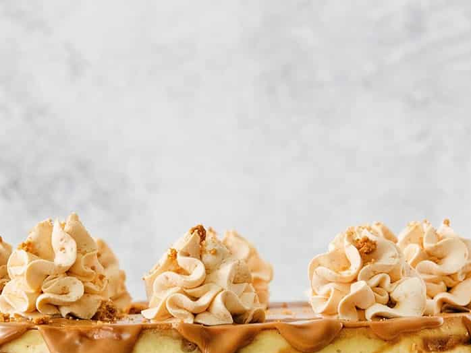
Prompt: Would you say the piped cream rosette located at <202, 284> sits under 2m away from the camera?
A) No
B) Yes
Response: B)

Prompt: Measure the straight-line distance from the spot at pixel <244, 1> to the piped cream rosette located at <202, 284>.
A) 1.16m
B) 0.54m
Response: B)

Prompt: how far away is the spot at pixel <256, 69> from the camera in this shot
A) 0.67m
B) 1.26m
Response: B)

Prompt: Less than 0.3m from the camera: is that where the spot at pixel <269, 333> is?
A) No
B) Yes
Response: A)

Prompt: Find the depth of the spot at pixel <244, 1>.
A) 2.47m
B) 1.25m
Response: B)

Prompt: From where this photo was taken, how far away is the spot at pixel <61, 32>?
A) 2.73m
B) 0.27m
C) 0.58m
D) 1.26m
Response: D)

